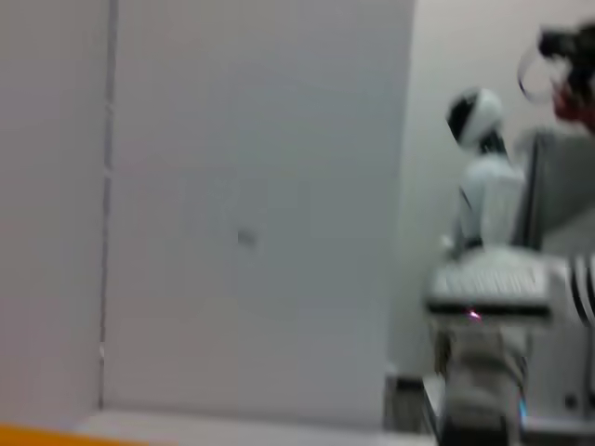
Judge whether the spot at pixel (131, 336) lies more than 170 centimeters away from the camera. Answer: no
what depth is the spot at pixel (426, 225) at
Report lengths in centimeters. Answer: Roughly 252.7 centimeters.
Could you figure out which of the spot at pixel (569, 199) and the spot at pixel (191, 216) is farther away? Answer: It's the spot at pixel (569, 199).
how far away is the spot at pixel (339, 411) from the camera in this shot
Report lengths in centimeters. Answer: It's roughly 78.2 centimeters from the lens.
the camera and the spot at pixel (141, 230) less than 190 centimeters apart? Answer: yes
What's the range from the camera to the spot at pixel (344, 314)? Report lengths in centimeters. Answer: 76.8 centimeters, roughly.
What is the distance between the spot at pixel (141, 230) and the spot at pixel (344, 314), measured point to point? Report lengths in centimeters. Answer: Just about 30.1 centimeters.
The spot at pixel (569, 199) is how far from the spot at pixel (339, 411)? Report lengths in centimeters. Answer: They're about 135.8 centimeters apart.
